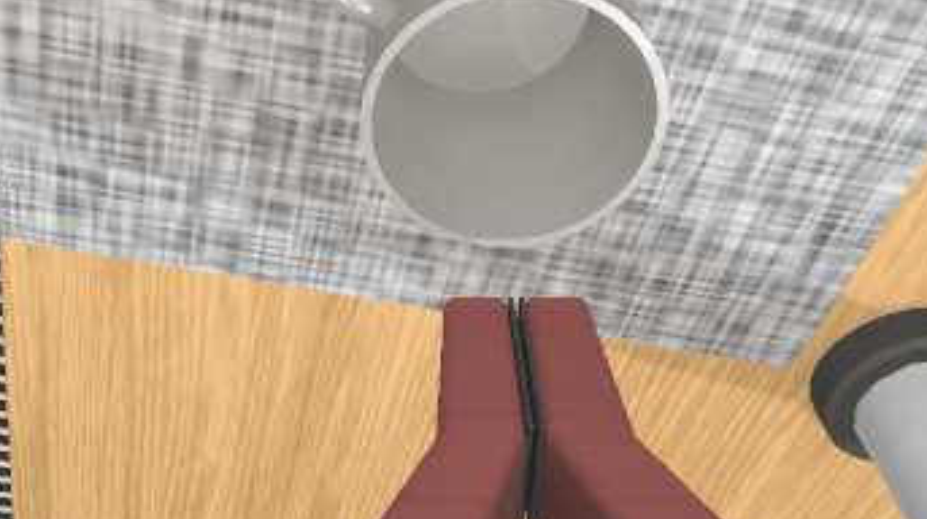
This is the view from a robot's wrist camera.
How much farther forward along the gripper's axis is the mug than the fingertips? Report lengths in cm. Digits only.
20.5
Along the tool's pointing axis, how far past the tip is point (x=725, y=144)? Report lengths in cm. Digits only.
21.0
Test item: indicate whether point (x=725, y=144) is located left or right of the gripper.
right
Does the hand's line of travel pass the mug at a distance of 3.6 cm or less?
No
